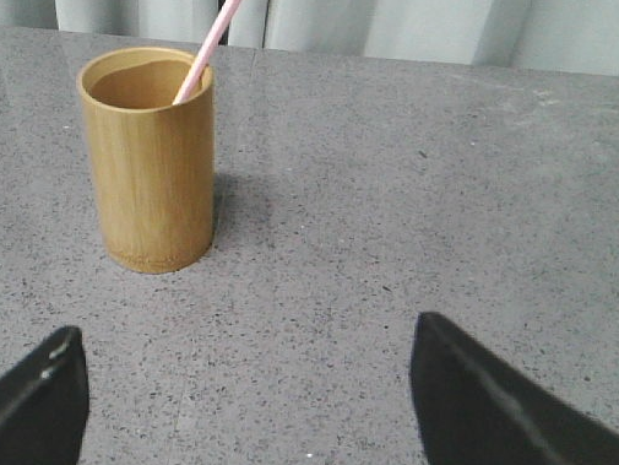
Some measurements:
<question>For the pale pink chopstick seen at 228,12, what's the left/right correction for the gripper? (in centimeters)</question>
<answer>1.5 centimetres left</answer>
<question>Is it a move to the right to line the TCP up with the yellow-brown bamboo cylinder seen at 148,158?
[A] No
[B] Yes</question>
<answer>A</answer>
<question>Based on the wrist camera, what up or down move of the end effector aligns it with the pale pink chopstick seen at 228,12?
[A] 4.8 centimetres down
[B] 4.8 centimetres up</question>
<answer>B</answer>
<question>How far to go forward till I'm level with the yellow-brown bamboo cylinder seen at 148,158?
[A] 23.5 centimetres
[B] 15.8 centimetres</question>
<answer>A</answer>
